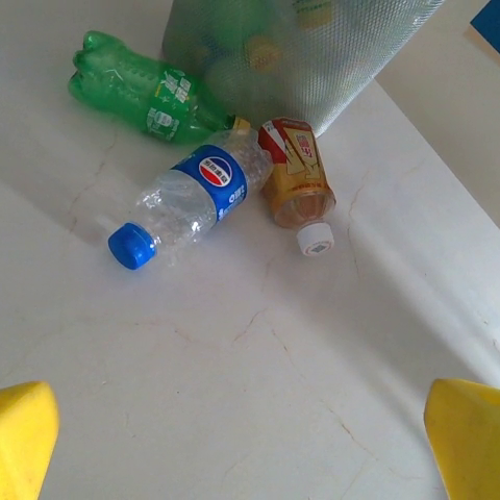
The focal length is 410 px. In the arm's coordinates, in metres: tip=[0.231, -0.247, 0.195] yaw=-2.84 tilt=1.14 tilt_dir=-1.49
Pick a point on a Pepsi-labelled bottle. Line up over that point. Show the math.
Pepsi-labelled bottle: at (182, 203)
Going straight down, the gripper lands at: (100, 488)
Gap right in the image ≈ 0.017 m
Gap up in the image ≈ 0.175 m
Image right, in the arm's axes = (cos(yaw), sin(yaw)) = (cos(-2.84), sin(-2.84)) = (-0.955, -0.297)
Image up, in the arm's axes = (-sin(yaw), cos(yaw)) = (0.297, -0.955)
Move = gap right × image right + gap up × image up = 0.017 × (-0.955, -0.297) + 0.175 × (0.297, -0.955) = (0.036, -0.172) m
New position = tip + move = (0.231, -0.247) + (0.036, -0.172) = (0.267, -0.419) m
Length of the move = √(0.036² + (-0.172)²) = 0.176 m
Lined up to begin with (within 0.02 m)? 0.176 ≥ 0.02, so no
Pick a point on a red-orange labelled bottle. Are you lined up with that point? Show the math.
Red-orange labelled bottle: at (296, 177)
Going straight down, the gripper lands at: (100, 488)
Gap right in the image ≈ 0.114 m
Gap up in the image ≈ 0.237 m
Image right, in the arm's axes = (cos(yaw), sin(yaw)) = (cos(-2.84), sin(-2.84)) = (-0.955, -0.297)
Image up, in the arm's axes = (-sin(yaw), cos(yaw)) = (0.297, -0.955)
Move = gap right × image right + gap up × image up = 0.114 × (-0.955, -0.297) + 0.237 × (0.297, -0.955) = (-0.038, -0.260) m
New position = tip + move = (0.231, -0.247) + (-0.038, -0.260) = (0.193, -0.507) m
Length of the move = √((-0.038)² + (-0.260)²) = 0.263 m
Lined up (within 0.02 m)? 0.263 ≥ 0.02, so no
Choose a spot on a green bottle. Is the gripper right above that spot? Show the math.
Green bottle: at (141, 94)
Going straight down, the gripper lands at: (100, 488)
Gap right in the image ≈ -0.029 m (measured parallel to the ground, though from here the point appears right of the landing spot)
Gap up in the image ≈ 0.278 m
Image right, in the arm's axes = (cos(yaw), sin(yaw)) = (cos(-2.84), sin(-2.84)) = (-0.955, -0.297)
Image up, in the arm's axes = (-sin(yaw), cos(yaw)) = (0.297, -0.955)
Move = gap right × image right + gap up × image up = -0.029 × (-0.955, -0.297) + 0.278 × (0.297, -0.955) = (0.110, -0.257) m
New position = tip + move = (0.231, -0.247) + (0.110, -0.257) = (0.341, -0.504) m
Length of the move = √(0.110² + (-0.257)²) = 0.280 m
Lined up (within 0.02 m)? 0.280 ≥ 0.02, so no
